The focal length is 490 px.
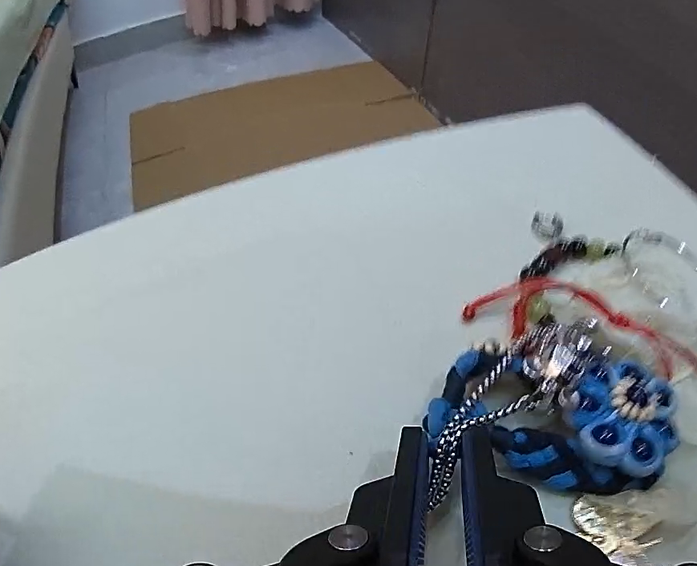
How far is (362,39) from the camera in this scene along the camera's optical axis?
1293 millimetres

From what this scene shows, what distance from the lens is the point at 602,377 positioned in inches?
4.93

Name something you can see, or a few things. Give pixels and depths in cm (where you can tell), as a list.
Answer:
- red cord bracelet [521,295]
- twisted silver chain necklace [437,480]
- silver hoop [674,277]
- white table [158,334]: 15.9 cm
- blue braided flower bracelet [625,417]

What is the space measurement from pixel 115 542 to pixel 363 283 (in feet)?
0.384

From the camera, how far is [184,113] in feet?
3.579

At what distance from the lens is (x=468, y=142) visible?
0.230m

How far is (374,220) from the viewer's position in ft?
0.635

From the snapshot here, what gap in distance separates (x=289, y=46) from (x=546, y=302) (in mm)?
1391

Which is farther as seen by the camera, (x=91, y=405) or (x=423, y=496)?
(x=91, y=405)

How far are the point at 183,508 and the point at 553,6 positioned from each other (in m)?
0.798

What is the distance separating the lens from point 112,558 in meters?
0.111

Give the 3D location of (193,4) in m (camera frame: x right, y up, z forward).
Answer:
(-0.478, 0.794, 1.216)

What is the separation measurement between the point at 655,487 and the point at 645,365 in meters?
0.040

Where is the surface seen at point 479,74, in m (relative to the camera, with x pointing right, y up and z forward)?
(0.237, 0.408, 0.872)

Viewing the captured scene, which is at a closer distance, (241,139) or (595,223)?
(595,223)

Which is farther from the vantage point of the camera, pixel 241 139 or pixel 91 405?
pixel 241 139

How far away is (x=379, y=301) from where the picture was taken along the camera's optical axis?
0.168m

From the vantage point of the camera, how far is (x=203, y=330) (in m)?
0.160
